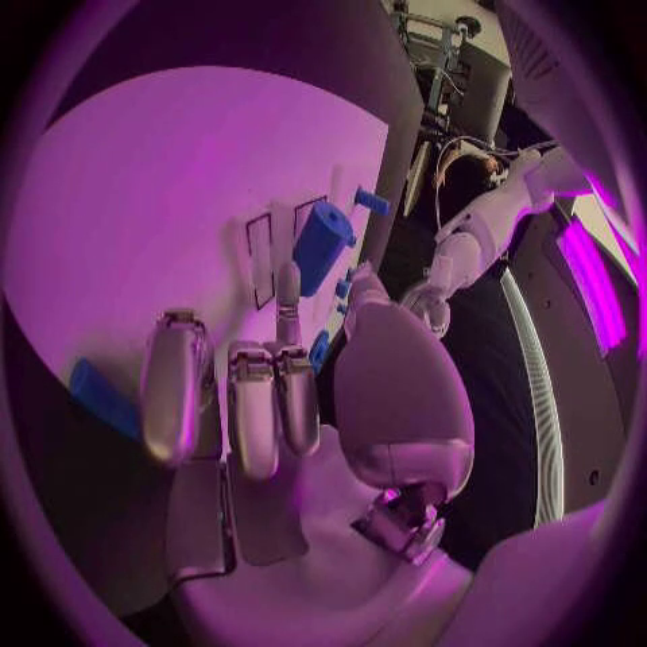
Which one is deeper in the image, pixel (388, 193) or pixel (336, 279)? Tell me briefly. -> Pixel (388, 193) is further away.
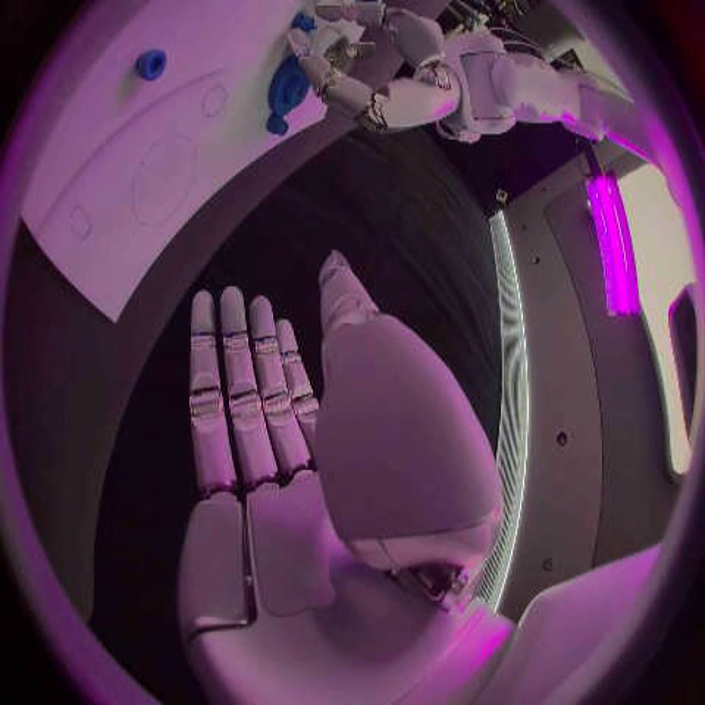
Which one is deeper in the image, pixel (479, 389) or pixel (457, 204)? Tell me briefly. -> Pixel (457, 204) is further away.
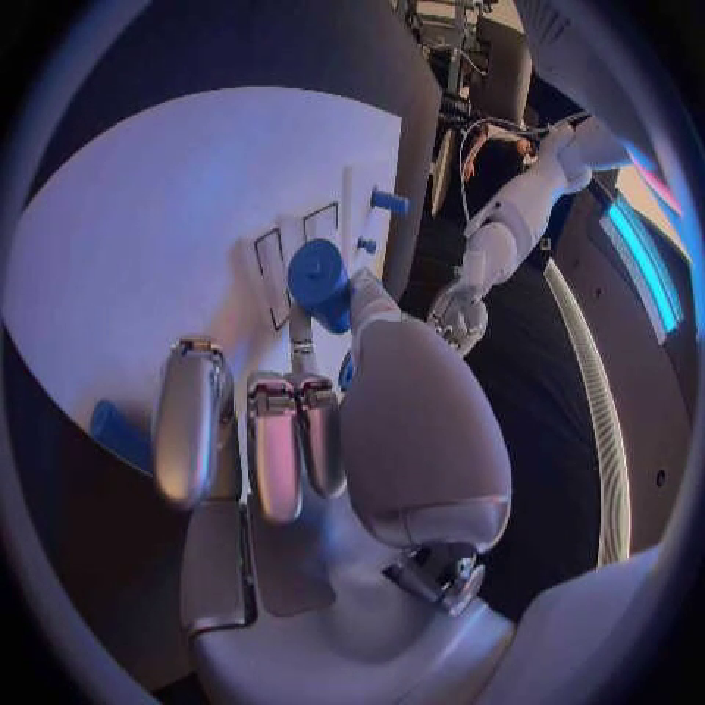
Which one is deeper in the image, pixel (516, 379) or pixel (511, 238)? Tell me briefly. -> Pixel (516, 379) is further away.
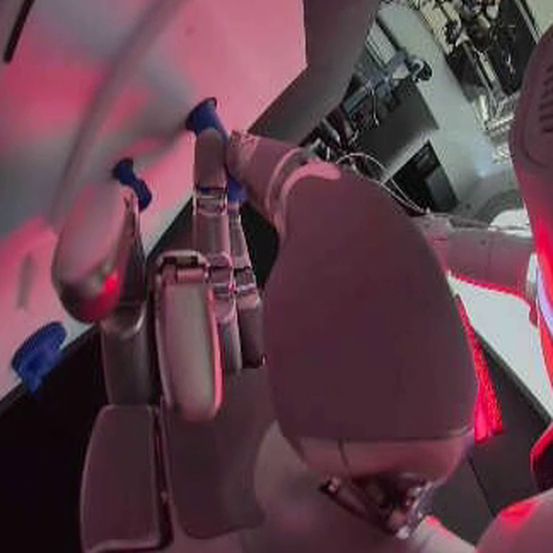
Which one is deeper in the image, pixel (436, 157) or pixel (222, 16)? Tell me briefly. -> Pixel (436, 157) is further away.
